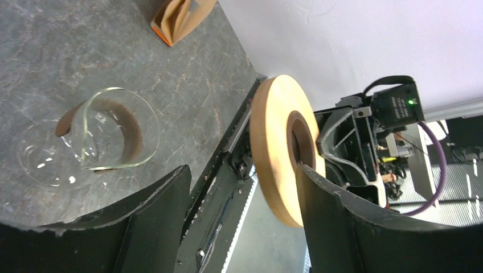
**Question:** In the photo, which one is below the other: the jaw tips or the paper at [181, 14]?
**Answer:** the jaw tips

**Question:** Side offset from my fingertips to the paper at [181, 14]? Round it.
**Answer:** left: 11cm

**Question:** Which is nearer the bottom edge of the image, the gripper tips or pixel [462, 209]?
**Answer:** pixel [462, 209]

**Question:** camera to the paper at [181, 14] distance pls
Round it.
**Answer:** 43cm

